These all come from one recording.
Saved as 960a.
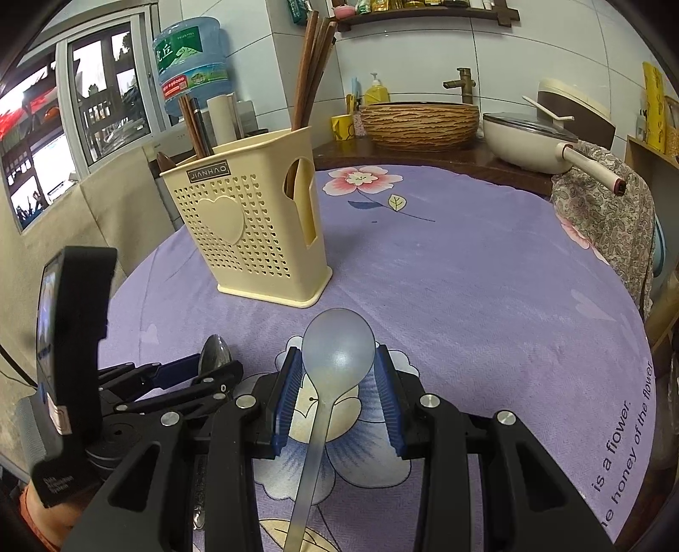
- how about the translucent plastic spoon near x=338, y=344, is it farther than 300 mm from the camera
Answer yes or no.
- No.
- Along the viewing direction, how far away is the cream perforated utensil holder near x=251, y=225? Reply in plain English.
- The cream perforated utensil holder near x=251, y=225 appears at a camera distance of 199 mm.
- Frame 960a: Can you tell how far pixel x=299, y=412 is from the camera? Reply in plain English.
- The scene depth at pixel x=299, y=412 is 168 mm.
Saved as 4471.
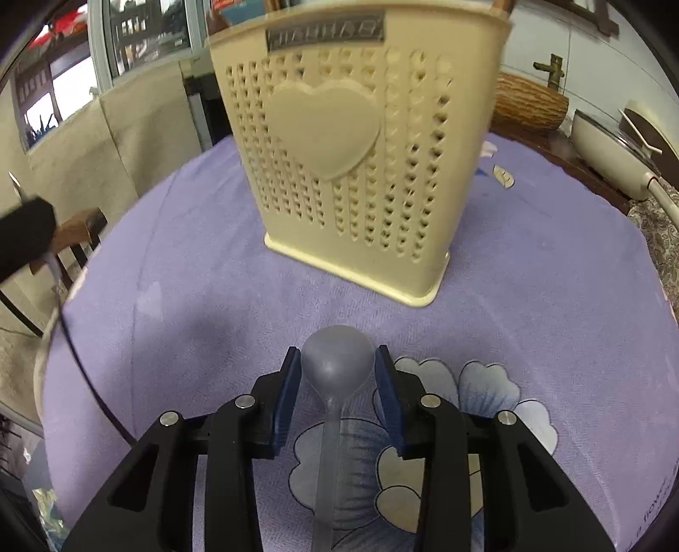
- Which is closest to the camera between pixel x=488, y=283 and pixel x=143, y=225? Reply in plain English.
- Between pixel x=488, y=283 and pixel x=143, y=225, the one closer to the camera is pixel x=488, y=283.
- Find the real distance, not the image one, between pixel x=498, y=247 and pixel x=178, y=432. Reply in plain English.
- Measured point to point, pixel x=498, y=247 and pixel x=178, y=432 are 231 mm apart.
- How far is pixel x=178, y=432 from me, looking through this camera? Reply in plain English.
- In this image, the depth of pixel x=178, y=432 is roughly 59 mm.
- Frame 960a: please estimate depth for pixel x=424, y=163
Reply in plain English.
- The camera's distance to pixel x=424, y=163 comes out to 586 mm.
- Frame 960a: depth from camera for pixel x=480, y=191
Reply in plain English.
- The range from the camera to pixel x=480, y=191 is 380 mm.
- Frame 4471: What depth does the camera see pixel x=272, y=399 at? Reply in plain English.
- The z-distance from the camera to pixel x=272, y=399 is 81 mm.
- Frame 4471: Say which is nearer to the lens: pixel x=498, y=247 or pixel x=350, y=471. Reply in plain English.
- From the camera's viewpoint, the closer of pixel x=498, y=247 and pixel x=350, y=471 is pixel x=350, y=471.
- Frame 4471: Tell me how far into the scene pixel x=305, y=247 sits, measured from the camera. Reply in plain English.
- Seen from the camera, pixel x=305, y=247 lies at a depth of 174 mm.
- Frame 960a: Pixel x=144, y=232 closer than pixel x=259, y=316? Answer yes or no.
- No.
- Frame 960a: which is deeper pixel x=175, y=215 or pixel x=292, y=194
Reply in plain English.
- As for pixel x=175, y=215 and pixel x=292, y=194, the farther away is pixel x=175, y=215.
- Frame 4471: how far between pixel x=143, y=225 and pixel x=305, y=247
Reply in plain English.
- Straight-line distance, pixel x=143, y=225 to pixel x=305, y=247: 219 mm.
